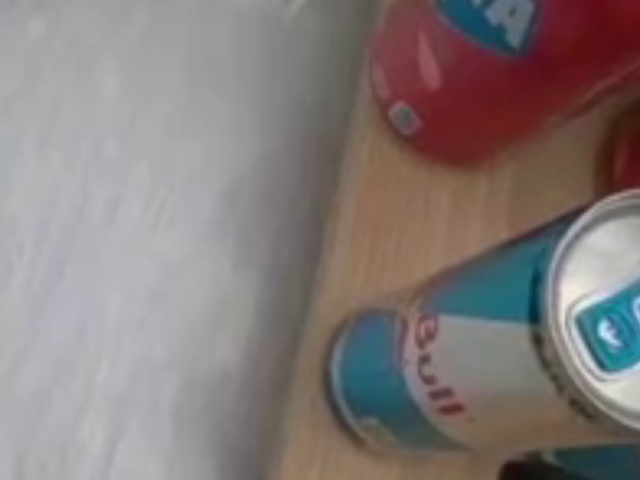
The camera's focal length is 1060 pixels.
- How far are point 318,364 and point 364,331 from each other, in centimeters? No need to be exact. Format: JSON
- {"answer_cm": 3}
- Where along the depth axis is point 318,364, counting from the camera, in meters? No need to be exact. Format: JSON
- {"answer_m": 0.35}
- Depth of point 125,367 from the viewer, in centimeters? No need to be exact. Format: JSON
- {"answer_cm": 37}
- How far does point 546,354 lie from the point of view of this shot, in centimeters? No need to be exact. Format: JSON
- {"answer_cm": 23}
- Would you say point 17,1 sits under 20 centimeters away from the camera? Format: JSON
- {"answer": false}
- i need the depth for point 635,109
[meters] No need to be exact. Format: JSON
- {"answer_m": 0.39}
